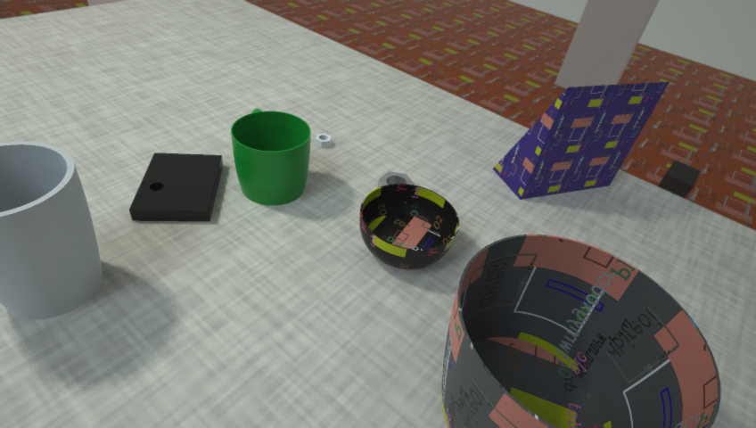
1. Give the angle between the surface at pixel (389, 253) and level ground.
84 degrees
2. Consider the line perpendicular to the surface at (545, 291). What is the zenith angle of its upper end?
83 degrees
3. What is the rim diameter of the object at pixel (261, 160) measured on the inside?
2.7 in
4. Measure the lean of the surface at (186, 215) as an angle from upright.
1 degree
